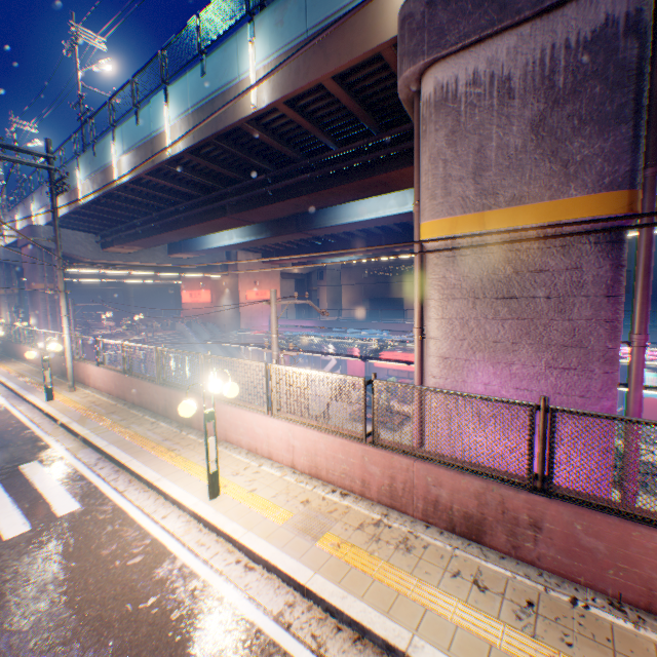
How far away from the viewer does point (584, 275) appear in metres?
5.08

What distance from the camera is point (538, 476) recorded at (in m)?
4.37

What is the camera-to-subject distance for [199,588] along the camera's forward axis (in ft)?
14.6

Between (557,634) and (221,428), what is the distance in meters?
7.26

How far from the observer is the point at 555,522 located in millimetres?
4180

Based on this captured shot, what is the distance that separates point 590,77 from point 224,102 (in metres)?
10.2

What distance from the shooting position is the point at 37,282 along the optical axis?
24.0 m

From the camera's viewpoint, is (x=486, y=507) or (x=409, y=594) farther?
(x=486, y=507)

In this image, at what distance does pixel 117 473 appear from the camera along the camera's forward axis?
7.42m

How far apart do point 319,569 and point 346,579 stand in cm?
39

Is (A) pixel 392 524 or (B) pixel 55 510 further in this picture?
(B) pixel 55 510

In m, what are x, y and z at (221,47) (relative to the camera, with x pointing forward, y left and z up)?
(10.62, 3.47, 9.07)

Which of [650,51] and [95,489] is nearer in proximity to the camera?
[650,51]

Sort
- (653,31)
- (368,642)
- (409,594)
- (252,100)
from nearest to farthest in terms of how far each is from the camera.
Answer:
(368,642), (409,594), (653,31), (252,100)

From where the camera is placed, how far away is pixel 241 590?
14.4 feet

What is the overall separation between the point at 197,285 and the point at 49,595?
40813 millimetres

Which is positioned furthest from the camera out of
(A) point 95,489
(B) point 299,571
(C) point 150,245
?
(C) point 150,245

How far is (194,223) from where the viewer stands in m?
18.5

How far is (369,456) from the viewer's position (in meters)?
5.81

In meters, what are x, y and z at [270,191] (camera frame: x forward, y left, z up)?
(14.34, 2.53, 5.98)

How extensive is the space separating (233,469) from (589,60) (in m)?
9.39

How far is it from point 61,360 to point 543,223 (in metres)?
20.5

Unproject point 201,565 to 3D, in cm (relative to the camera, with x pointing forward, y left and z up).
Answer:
(483, 186, -348)
